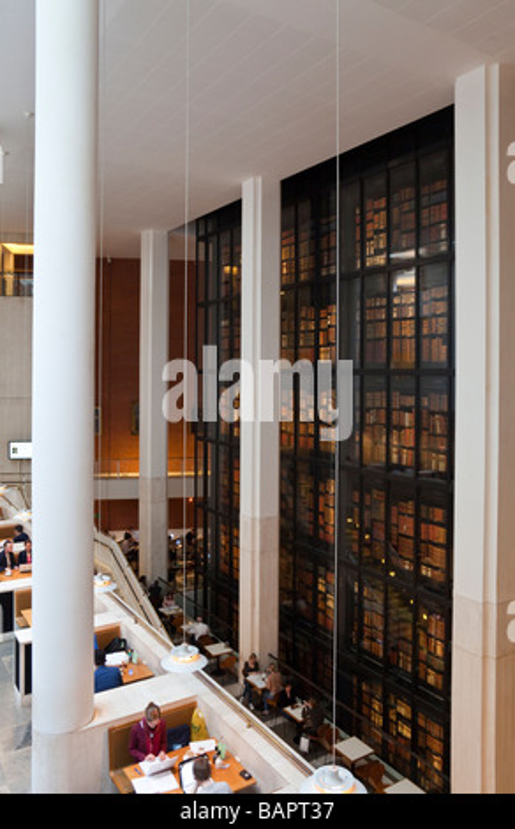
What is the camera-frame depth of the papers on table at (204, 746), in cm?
558.6
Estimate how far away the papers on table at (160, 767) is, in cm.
528.1
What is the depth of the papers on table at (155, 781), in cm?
514.8
